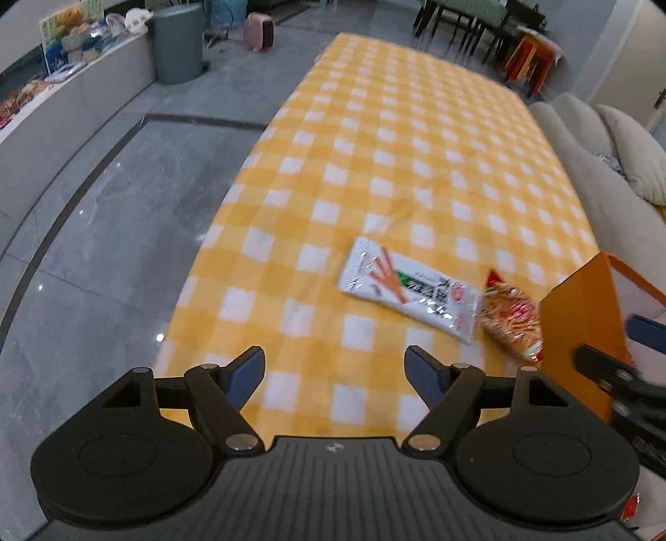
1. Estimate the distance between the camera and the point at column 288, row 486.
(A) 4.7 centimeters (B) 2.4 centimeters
A
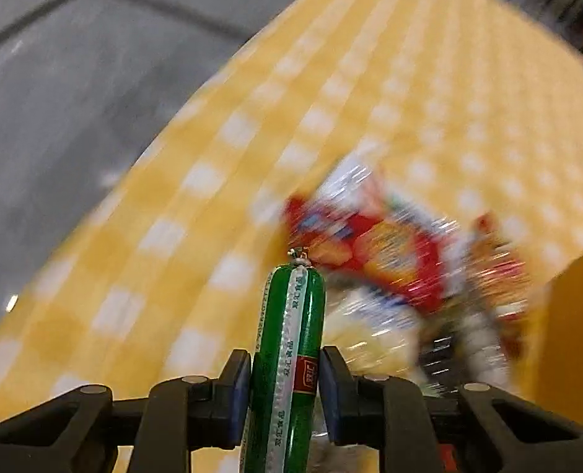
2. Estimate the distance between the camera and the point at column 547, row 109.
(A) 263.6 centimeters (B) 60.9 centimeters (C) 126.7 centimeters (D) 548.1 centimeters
B
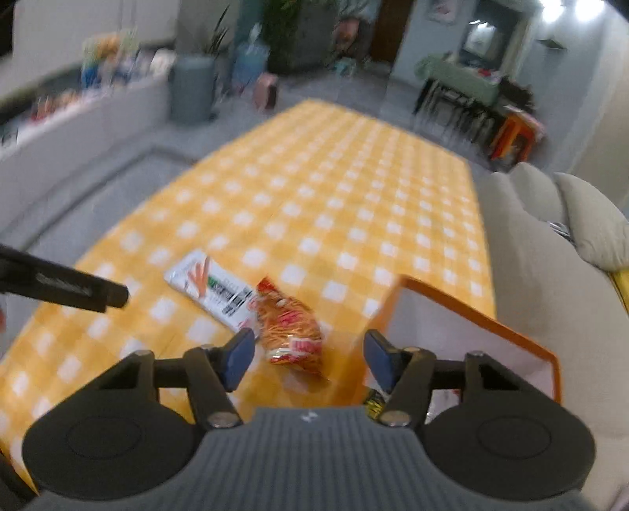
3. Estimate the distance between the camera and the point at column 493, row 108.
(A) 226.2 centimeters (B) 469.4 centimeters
A
